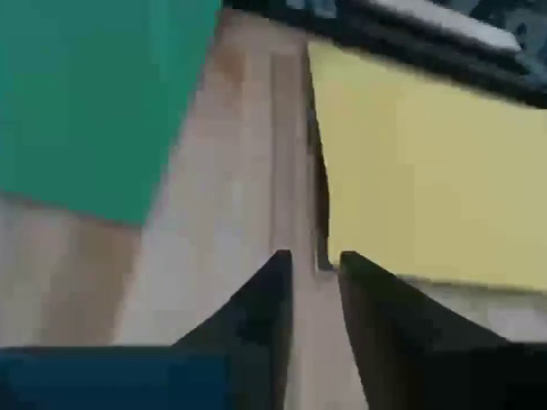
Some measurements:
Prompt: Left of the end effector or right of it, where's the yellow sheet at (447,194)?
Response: From what I can see, right.

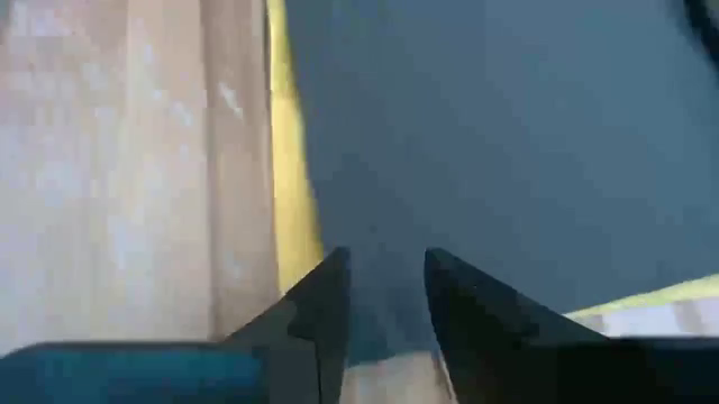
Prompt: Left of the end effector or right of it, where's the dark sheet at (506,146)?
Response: From what I can see, right.

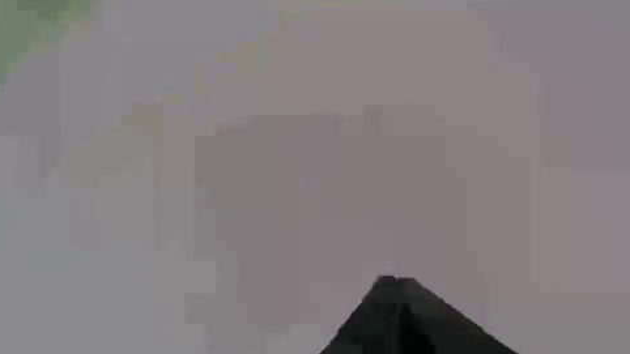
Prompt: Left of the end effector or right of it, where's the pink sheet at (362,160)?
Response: From what I can see, left.

